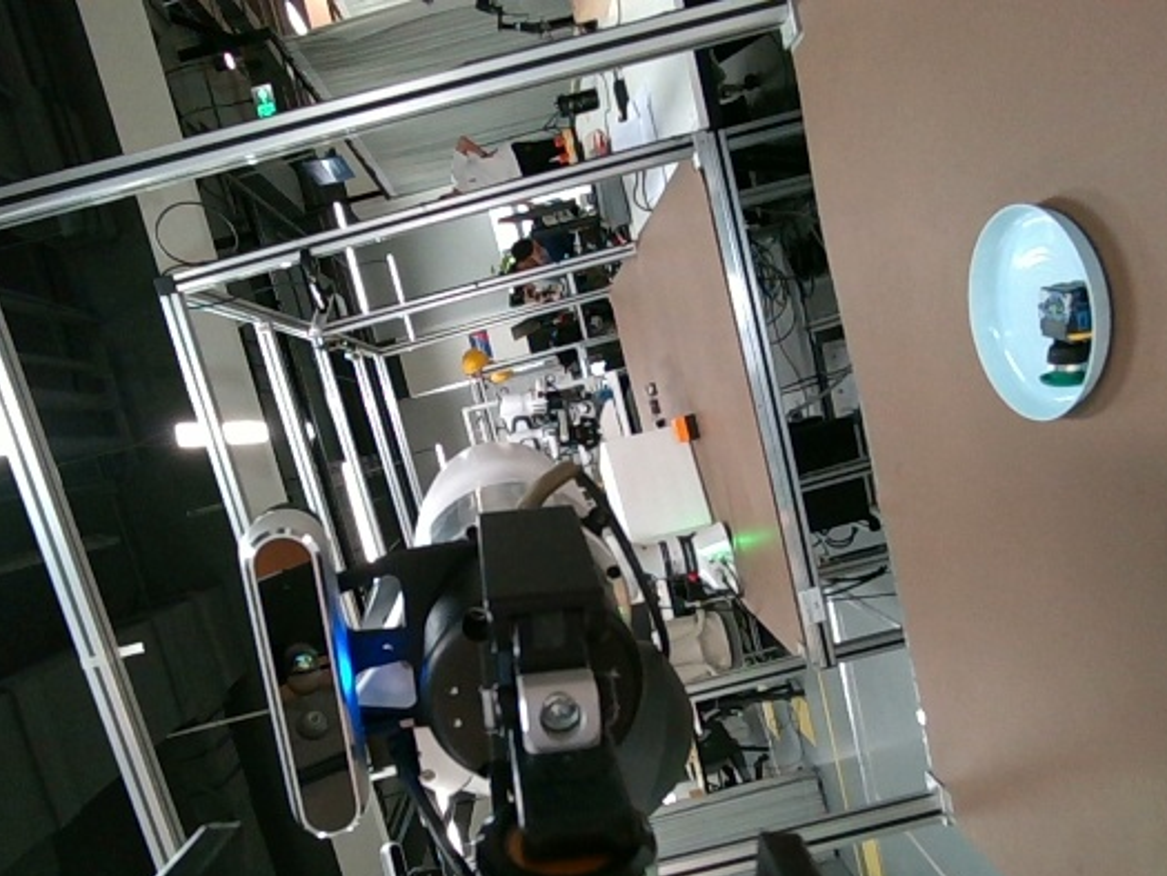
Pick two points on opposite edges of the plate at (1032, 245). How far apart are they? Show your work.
True span: about 17.8 cm
Opposite edges: (1040, 207), (1040, 419)
Apparent span = 419 - 207 = 212 px
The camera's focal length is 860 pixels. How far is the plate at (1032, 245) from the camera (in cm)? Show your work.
Depth = focal length * true span / apparent span = 860 * 17.8 / 212 = 72.2 cm
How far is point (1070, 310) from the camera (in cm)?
68.0
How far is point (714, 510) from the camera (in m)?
2.702
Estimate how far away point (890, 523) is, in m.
1.236
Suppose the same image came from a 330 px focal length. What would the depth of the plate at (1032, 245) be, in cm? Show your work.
Depth = focal length * true span / apparent span = 330 * 17.8 / 212 = 27.7 cm
